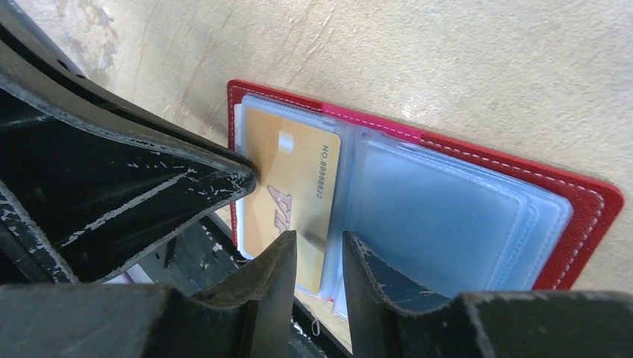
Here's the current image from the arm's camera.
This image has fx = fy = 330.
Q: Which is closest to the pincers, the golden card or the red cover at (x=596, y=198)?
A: the golden card
